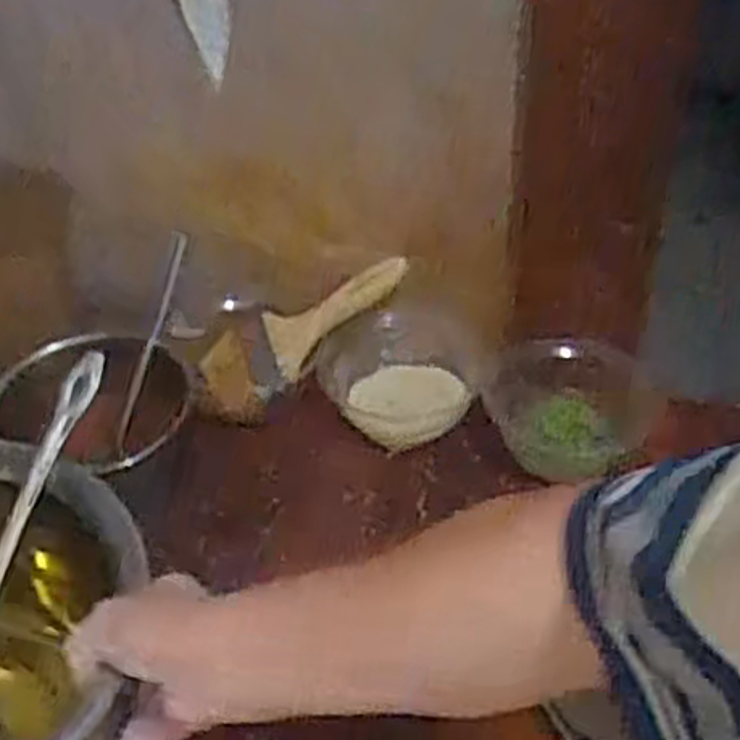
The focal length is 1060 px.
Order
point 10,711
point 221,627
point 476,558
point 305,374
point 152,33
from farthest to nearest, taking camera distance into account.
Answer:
point 305,374, point 152,33, point 10,711, point 221,627, point 476,558

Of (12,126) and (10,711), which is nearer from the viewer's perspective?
(10,711)

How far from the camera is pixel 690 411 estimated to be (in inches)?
32.34

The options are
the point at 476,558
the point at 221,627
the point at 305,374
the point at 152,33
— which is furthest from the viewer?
the point at 305,374

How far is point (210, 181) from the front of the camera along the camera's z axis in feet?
2.945

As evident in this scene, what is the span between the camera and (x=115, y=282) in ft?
3.209

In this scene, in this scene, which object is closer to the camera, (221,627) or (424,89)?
(221,627)

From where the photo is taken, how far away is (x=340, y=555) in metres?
0.845

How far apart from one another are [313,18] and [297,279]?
25.8cm

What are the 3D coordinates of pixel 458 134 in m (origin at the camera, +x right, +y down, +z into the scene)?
(0.074, -0.193, 0.895)

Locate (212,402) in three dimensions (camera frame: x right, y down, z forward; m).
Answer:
(-0.127, 0.027, 0.866)

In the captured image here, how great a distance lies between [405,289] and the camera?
35.47 inches

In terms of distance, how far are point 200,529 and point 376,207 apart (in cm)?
31.6

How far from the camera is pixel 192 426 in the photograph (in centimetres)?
85.4

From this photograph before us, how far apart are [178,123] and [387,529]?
359 millimetres

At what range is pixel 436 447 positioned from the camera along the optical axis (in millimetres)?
847

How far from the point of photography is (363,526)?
84.9cm

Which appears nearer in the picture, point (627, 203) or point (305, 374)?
point (627, 203)

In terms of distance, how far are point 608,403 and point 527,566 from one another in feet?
1.373

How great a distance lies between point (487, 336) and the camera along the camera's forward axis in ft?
2.985

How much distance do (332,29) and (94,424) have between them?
35.3 centimetres

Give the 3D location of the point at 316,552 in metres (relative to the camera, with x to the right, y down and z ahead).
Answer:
(-0.042, 0.146, 0.843)

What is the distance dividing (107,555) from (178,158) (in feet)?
1.132
